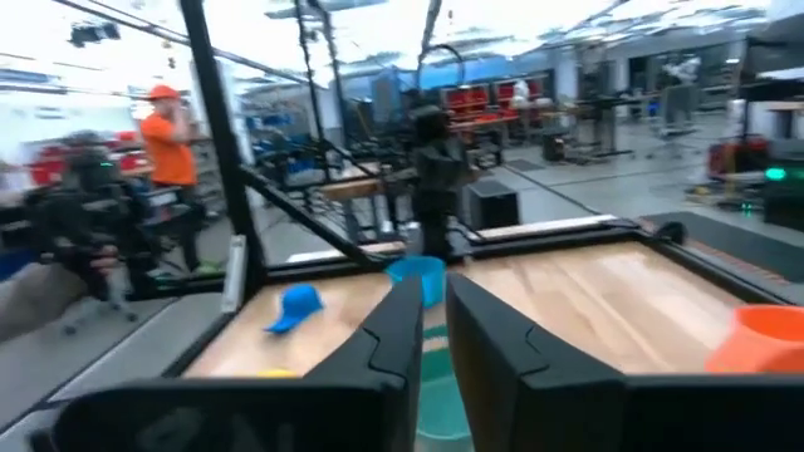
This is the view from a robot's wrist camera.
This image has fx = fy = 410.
Question: Find the gripper displacement, left-right and up-down in the camera view, that aligns it with the orange cup at pixel (x=763, y=345). (Unit: mm)
Answer: right: 293; down: 159

Question: If I want the fingers aimed exactly at the teal basket at pixel (x=442, y=426), how do I shift them without going forward in mm?
Answer: right: 26; down: 243

Question: how far in front of the tool tip is the teal basket at pixel (x=442, y=426), along the approach
(Unit: mm) Just the number.
Answer: 182

Question: So how far away from us is the orange cup at pixel (x=763, y=345) in this picture in mm? Just the number.
Answer: 338

